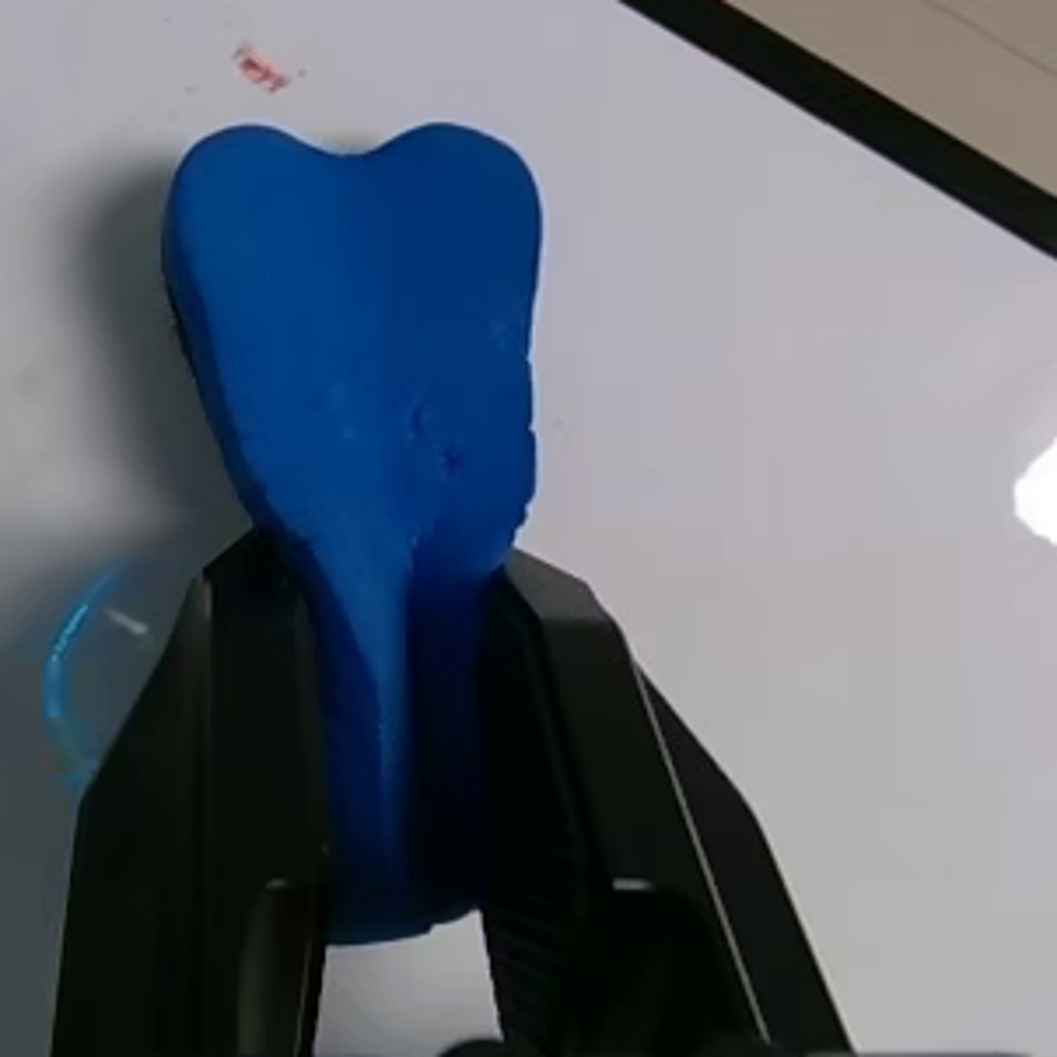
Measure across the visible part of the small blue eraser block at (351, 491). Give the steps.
Actual span: about 7.5 cm
Edges: (351, 155), (351, 939)
Span in pixels = 939 - 155 = 784 px
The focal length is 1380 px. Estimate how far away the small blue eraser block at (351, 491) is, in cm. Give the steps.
Distance from the camera = focal length * actual span / span in pixels = 1380 * 7.5 / 784 = 13.2 cm
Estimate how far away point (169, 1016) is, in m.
0.076
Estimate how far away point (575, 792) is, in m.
0.092
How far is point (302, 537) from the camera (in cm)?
11.7
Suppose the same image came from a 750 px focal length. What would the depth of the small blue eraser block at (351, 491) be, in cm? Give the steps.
Distance from the camera = focal length * actual span / span in pixels = 750 * 7.5 / 784 = 7.2 cm
